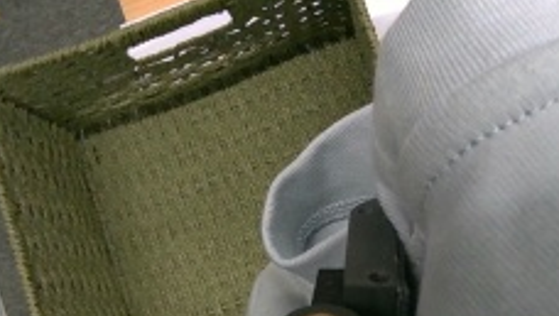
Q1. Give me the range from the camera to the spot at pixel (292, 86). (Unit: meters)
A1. About 0.450 meters

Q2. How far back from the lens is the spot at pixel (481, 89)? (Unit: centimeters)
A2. About 6.9 centimeters

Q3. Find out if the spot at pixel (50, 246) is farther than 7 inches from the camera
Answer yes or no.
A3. Yes

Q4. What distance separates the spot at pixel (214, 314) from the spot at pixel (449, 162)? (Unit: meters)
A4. About 0.387 meters

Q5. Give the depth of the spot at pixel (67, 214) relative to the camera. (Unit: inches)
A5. About 16.5 inches

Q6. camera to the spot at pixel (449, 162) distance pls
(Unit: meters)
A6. About 0.071 meters

